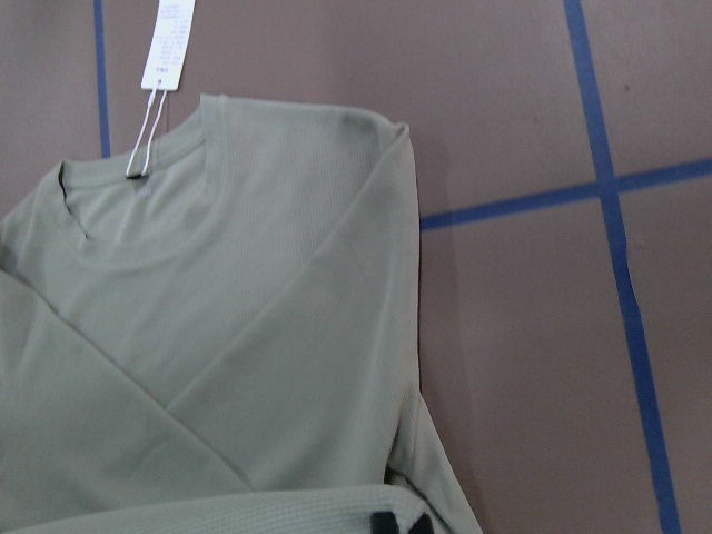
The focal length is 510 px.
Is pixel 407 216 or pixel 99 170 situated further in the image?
pixel 99 170

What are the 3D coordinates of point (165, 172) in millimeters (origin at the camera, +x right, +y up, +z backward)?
(-160, 77, -430)

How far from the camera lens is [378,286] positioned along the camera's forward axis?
360 mm

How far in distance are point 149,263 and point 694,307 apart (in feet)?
1.279

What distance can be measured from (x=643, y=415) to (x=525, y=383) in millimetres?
66

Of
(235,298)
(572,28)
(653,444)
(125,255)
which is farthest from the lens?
(125,255)

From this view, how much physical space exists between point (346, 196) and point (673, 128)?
20.9 centimetres

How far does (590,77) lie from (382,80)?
139 millimetres

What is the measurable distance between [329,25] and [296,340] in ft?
0.791

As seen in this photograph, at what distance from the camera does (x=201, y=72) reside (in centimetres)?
43.3

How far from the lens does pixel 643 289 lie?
0.302 m

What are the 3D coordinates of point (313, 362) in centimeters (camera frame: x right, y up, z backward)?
(-3.1, -6.9, -36.4)

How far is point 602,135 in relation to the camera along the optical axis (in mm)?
318

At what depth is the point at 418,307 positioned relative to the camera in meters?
0.350

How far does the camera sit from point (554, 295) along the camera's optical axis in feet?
1.045

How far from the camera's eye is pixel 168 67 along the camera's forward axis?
444 millimetres

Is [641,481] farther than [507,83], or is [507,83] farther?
[507,83]

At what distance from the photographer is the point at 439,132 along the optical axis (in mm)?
356

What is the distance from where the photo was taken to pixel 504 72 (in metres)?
0.343

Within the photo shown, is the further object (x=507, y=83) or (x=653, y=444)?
(x=507, y=83)

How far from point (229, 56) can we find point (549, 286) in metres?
0.309

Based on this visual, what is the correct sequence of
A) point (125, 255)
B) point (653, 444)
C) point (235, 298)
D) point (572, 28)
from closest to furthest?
point (653, 444) → point (572, 28) → point (235, 298) → point (125, 255)

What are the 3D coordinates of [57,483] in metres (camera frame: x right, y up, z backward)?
(-0.255, -0.186, -0.436)
